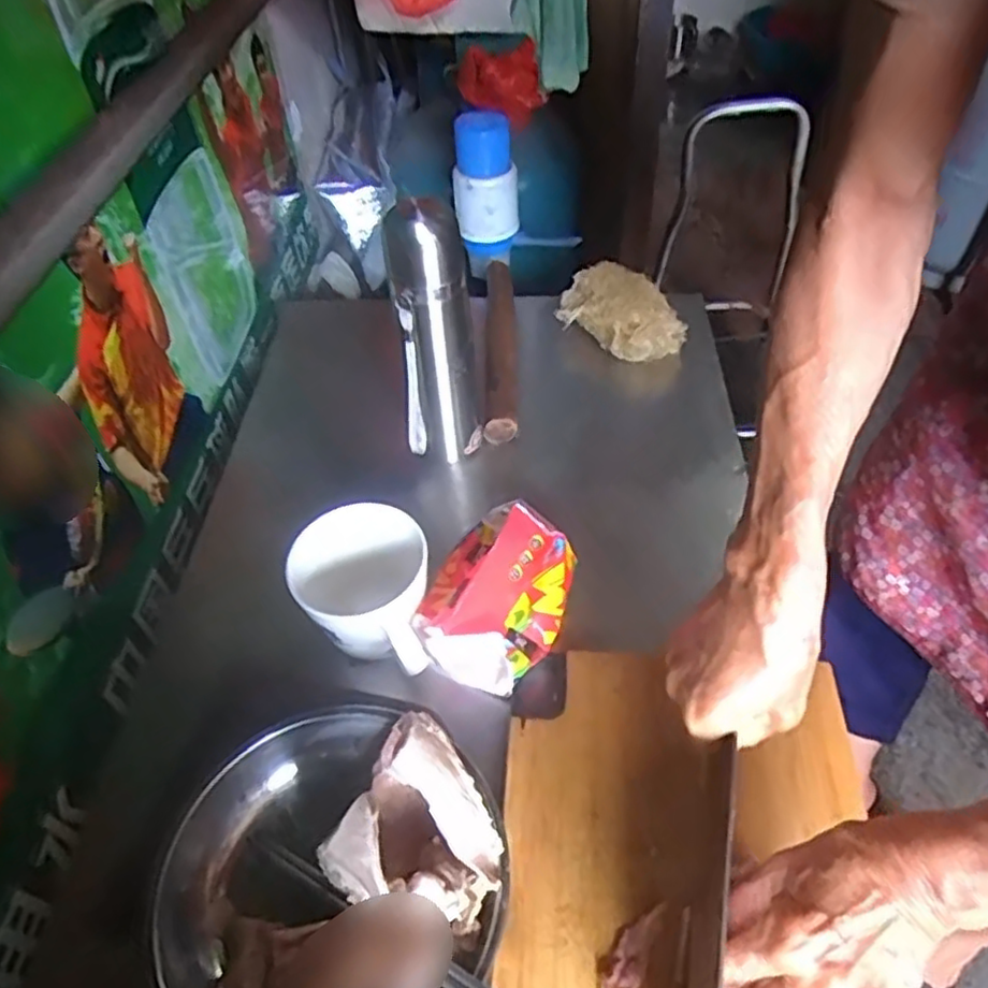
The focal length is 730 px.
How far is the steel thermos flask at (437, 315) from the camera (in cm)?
63.2
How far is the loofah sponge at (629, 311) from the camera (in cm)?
79.5
